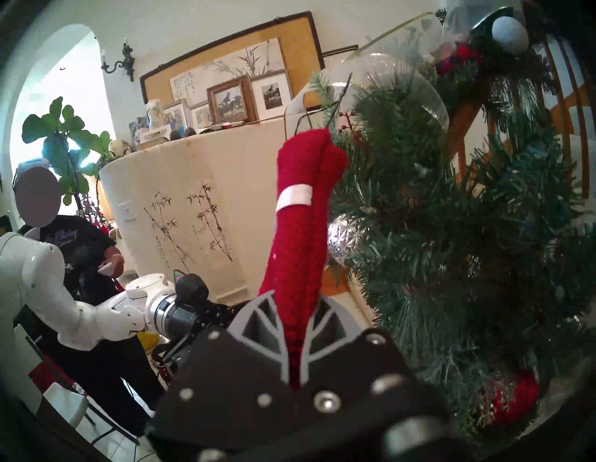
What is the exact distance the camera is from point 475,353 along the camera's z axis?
16.6 centimetres

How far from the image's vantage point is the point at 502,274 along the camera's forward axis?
0.178 metres

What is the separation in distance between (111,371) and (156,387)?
317 millimetres

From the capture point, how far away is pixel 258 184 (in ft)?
4.836

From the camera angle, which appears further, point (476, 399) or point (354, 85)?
point (354, 85)

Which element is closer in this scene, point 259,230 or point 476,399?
point 476,399

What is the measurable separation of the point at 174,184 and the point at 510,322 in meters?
1.558

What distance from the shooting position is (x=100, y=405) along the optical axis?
858 millimetres

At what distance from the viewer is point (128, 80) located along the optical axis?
163.9 cm

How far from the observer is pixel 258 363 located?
62mm

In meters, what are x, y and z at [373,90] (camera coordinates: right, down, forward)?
(0.086, -0.149, 0.229)

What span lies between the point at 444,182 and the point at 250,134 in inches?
55.65

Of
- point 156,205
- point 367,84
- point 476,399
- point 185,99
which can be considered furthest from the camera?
point 185,99

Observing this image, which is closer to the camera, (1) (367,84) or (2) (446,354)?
(2) (446,354)

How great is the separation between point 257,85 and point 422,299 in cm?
173.8

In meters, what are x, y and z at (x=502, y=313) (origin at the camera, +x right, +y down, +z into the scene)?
(0.197, 0.080, 0.178)

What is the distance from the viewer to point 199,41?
4.904 ft

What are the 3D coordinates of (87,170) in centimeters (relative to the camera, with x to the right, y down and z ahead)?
(-182.8, -51.9, 171.7)

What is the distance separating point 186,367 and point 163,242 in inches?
62.98

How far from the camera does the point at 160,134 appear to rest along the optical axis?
57.83 inches

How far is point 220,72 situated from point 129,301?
1.753 metres

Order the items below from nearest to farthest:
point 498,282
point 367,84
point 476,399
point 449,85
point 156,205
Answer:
point 476,399 → point 498,282 → point 367,84 → point 449,85 → point 156,205

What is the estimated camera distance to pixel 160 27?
146.7cm
